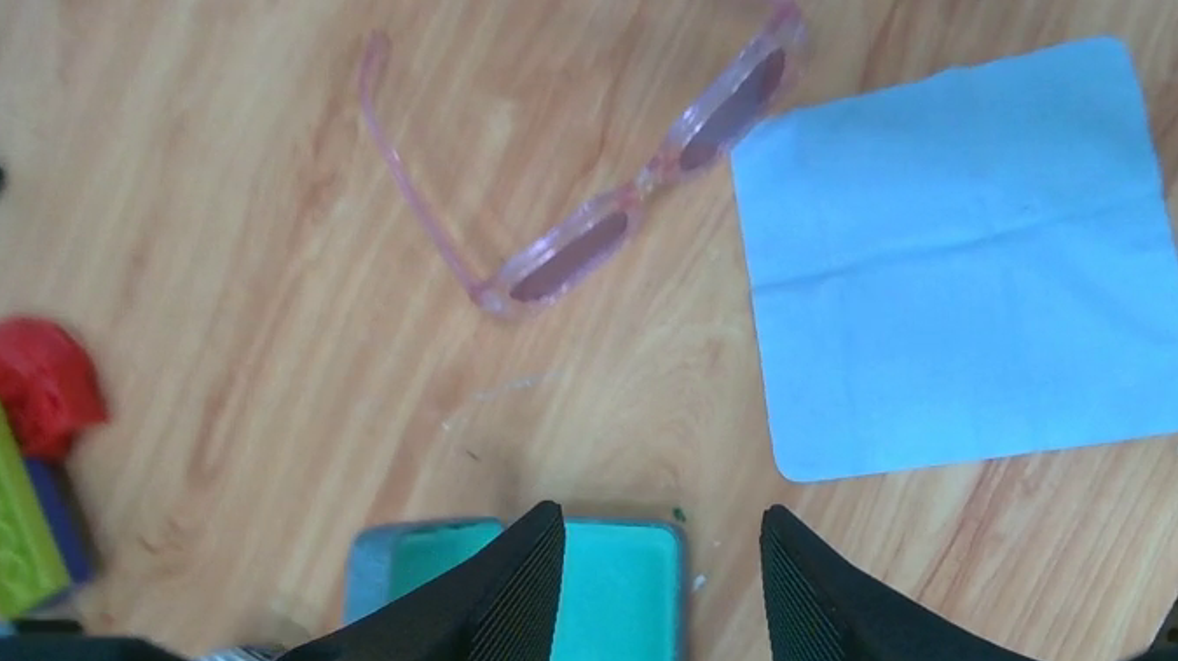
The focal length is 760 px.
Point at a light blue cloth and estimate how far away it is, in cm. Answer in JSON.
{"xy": [978, 332], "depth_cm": 25.5}
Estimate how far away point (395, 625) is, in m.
0.086
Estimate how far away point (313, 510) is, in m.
0.320
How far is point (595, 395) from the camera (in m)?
0.290
